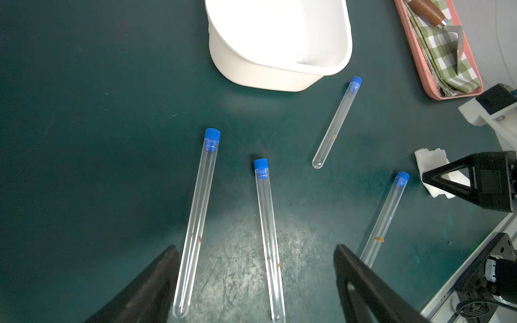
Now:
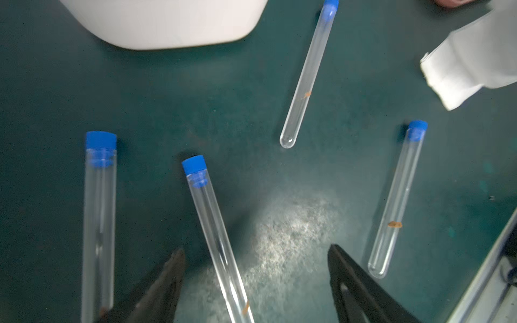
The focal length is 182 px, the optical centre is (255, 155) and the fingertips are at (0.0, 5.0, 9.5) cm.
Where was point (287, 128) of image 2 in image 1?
[318, 155]
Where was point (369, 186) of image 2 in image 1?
[364, 210]
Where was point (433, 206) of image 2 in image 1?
[407, 237]
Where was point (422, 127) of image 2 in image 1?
[405, 177]
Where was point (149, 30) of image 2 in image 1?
[248, 76]
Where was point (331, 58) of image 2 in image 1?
[352, 116]
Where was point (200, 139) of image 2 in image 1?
[264, 148]
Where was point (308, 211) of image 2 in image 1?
[322, 215]
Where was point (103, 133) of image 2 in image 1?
[215, 130]
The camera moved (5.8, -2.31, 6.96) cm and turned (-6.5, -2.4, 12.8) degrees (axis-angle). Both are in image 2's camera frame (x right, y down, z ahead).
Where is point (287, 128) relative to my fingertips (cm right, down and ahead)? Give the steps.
In image 1: (318, 155)
Lens distortion: small
With the camera's turn undone = (318, 155) rotated by (6.5, 2.4, -12.8) degrees = (323, 119)
Shift in x = 323 - 287 = 36 px
Pixels from centre = 323 - 255 = 68 px
Depth = (focal length * move right - pixels from centre * move ahead) / shift = (182 * 5.8 - 68 * 6.96) / 36 = (1055.6 - 473.28) / 36 = 582.32 / 36 = 16.2 cm
Right of the camera = (x - centre x) * depth / focal length = (287 - 255) * 16.2 / 182 = 2.8 cm
Down from the camera = (y - centre y) * depth / focal length = (128 - 155) * 16.2 / 182 = -2.4 cm
From the fingertips = (right, down, depth) - fingertips = (2.8, -2.4, 16.2) - (0.0, 5.0, 9.5) = (2.8, -7.4, 6.7) cm
Between the fingers? no
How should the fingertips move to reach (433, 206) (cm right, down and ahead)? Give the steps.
In image 1: (407, 237)
Lens distortion: small, but non-square pixels can throw off triangulation
Estimated depth ≈ 20.1 cm
Right of the camera ≈ 19.8 cm
Down from the camera ≈ 5.3 cm
From the fingertips = (right, down, depth) - fingertips = (19.8, 5.3, 20.1) - (0.0, 5.0, 9.5) = (19.8, 0.3, 10.6) cm
Between the fingers? no
